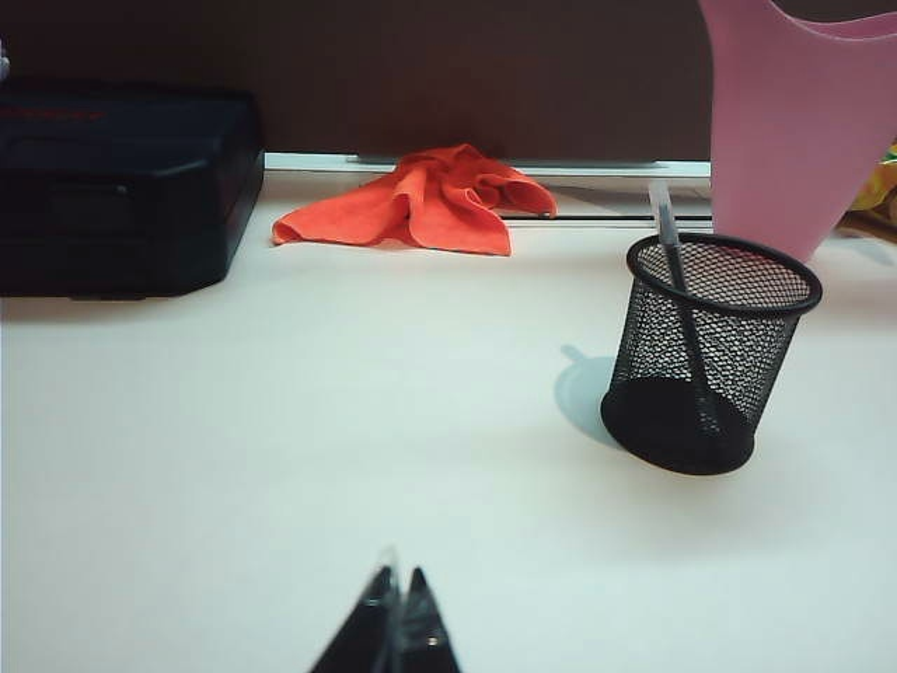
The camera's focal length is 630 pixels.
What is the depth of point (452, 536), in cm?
28.6
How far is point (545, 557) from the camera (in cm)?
28.0
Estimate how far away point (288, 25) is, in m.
0.61
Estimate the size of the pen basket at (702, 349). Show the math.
True span ≈ 12.7 cm
Edge pixels: (689, 473), (730, 238)
Span in the image = √((730 − 689)² + (473 − 238)²) = 239 px
